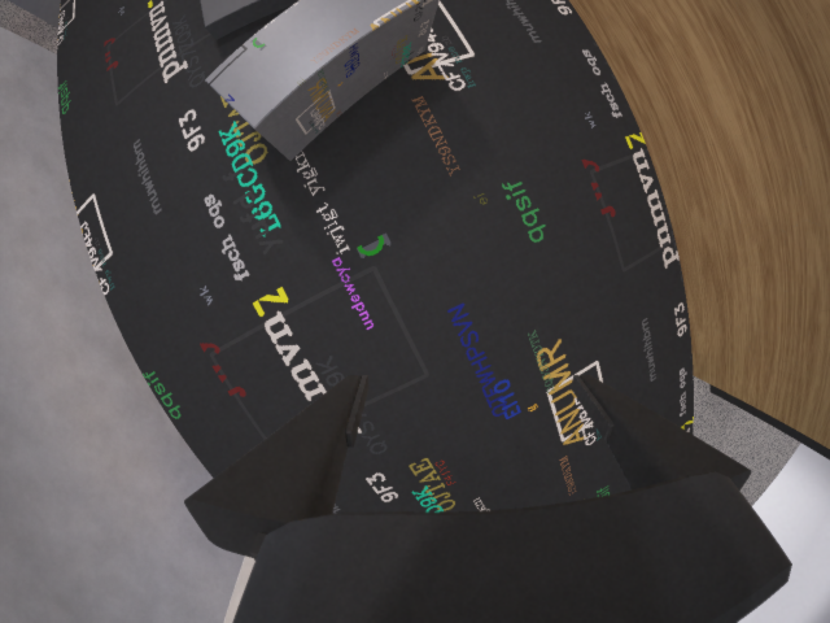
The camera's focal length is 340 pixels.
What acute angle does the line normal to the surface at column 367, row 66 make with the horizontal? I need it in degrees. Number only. 0
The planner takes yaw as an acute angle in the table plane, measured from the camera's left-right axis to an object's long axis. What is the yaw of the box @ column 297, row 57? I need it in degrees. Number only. 44
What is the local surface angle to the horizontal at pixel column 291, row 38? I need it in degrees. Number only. 0
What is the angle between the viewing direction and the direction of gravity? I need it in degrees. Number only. 13
